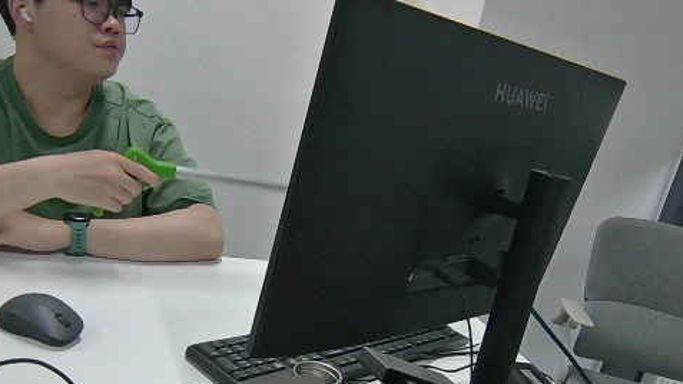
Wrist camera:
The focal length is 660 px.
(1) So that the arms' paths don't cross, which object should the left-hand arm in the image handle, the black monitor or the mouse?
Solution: the mouse
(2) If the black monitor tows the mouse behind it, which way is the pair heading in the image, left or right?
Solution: right
